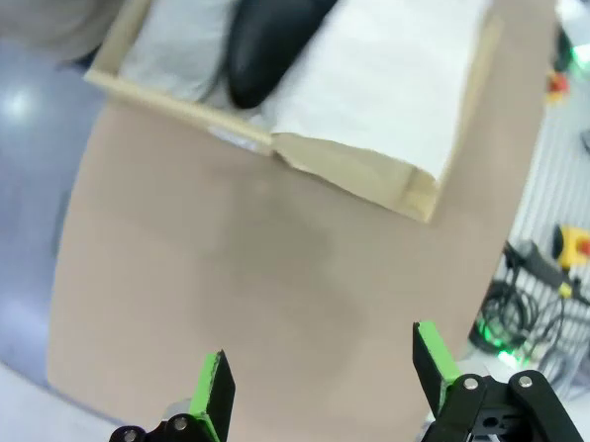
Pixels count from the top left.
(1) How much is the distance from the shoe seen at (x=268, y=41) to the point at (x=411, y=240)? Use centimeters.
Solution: ~30.5 cm
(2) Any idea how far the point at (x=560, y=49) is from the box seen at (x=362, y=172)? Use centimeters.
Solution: ~58.0 cm
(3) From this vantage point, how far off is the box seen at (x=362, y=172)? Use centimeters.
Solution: ~42.9 cm
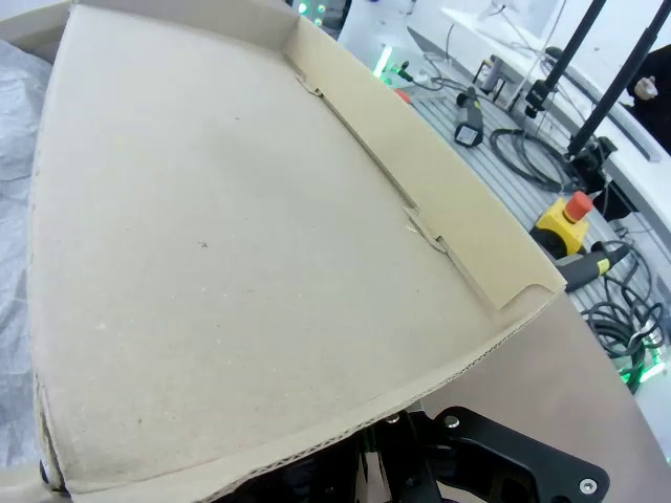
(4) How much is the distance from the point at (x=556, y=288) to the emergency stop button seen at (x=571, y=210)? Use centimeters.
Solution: ~38.4 cm
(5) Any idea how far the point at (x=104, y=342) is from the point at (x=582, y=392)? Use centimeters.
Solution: ~31.8 cm
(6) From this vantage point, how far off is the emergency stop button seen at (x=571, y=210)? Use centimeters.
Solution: ~50.6 cm
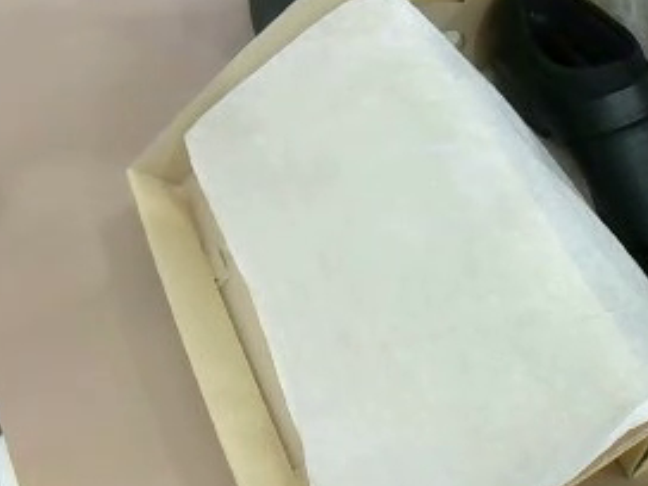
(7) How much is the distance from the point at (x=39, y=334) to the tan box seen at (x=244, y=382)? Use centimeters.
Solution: ~17.8 cm
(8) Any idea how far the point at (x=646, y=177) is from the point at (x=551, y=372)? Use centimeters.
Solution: ~16.1 cm
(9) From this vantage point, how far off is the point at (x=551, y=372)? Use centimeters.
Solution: ~37.2 cm
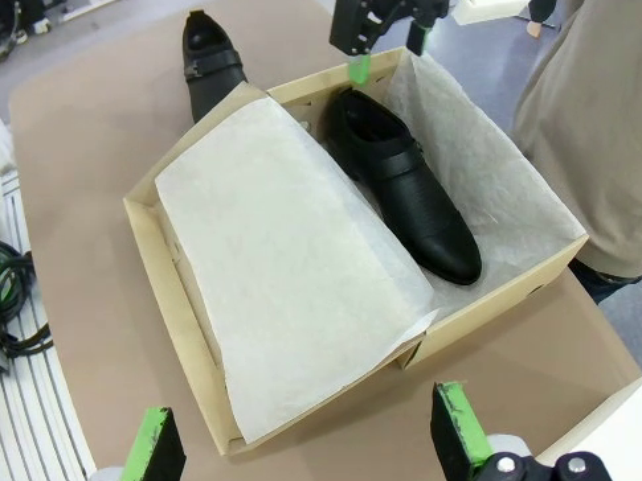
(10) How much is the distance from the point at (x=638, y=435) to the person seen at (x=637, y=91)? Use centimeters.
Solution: ~31.6 cm
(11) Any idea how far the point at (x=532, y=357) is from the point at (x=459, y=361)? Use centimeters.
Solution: ~7.7 cm
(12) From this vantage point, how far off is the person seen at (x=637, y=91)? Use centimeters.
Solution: ~38.9 cm
